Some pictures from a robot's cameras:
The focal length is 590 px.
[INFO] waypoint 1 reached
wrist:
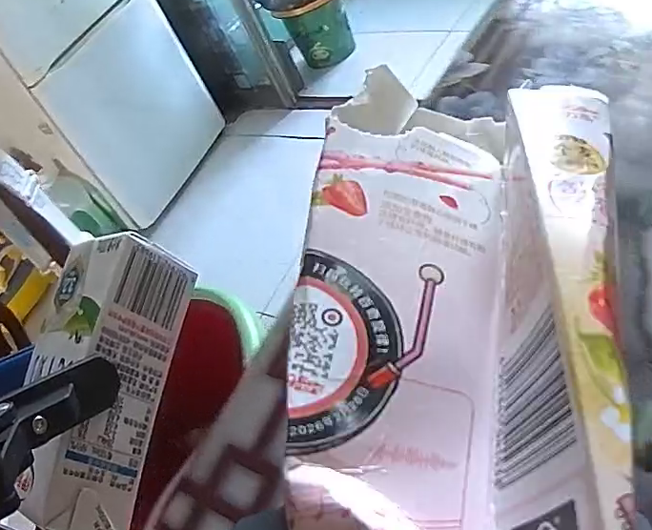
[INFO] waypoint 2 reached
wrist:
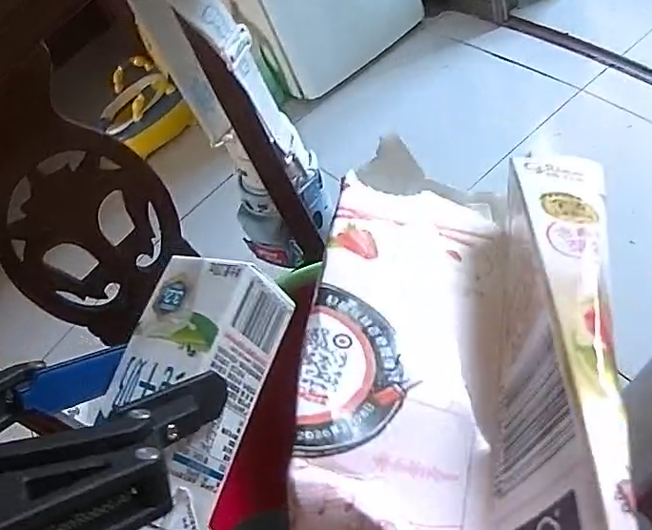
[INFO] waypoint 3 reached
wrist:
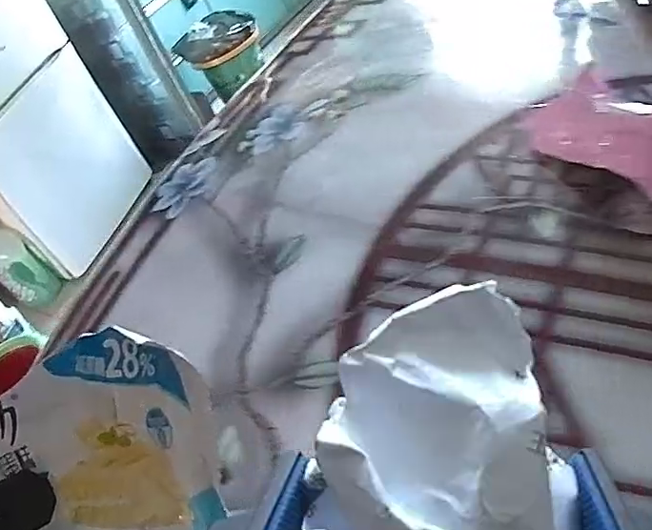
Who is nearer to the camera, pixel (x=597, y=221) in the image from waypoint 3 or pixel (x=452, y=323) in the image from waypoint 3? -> pixel (x=452, y=323) in the image from waypoint 3
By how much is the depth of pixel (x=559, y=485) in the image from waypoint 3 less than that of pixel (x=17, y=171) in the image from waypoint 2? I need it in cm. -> 35.8
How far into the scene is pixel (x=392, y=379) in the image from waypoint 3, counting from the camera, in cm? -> 9.4
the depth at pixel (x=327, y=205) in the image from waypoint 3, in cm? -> 38.9
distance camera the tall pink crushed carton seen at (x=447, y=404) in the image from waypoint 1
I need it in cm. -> 9.6
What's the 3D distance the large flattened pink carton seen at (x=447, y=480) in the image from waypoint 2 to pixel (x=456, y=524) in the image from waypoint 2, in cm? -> 0.7
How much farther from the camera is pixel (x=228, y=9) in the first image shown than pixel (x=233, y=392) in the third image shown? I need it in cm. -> 140.4
